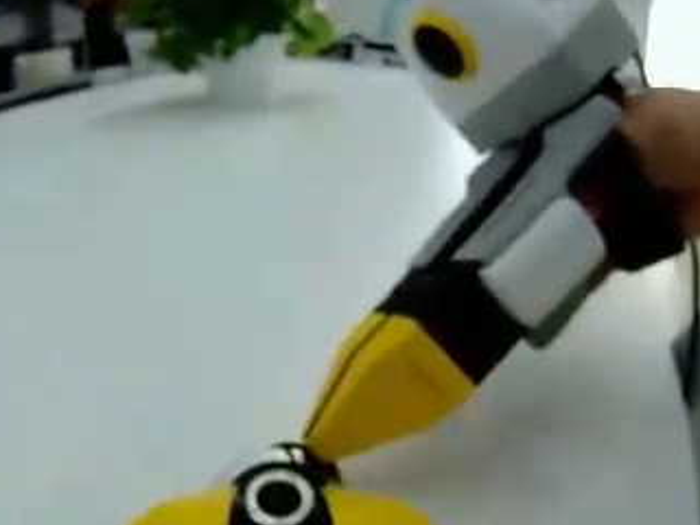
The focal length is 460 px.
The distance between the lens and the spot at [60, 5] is 210.3 centimeters.
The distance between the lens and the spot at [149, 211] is 33.7 centimeters.
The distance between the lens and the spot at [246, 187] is 39.7 centimeters.
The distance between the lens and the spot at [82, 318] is 21.1 centimeters.
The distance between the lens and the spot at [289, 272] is 27.3 centimeters.
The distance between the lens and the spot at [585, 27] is 11.3 centimeters.
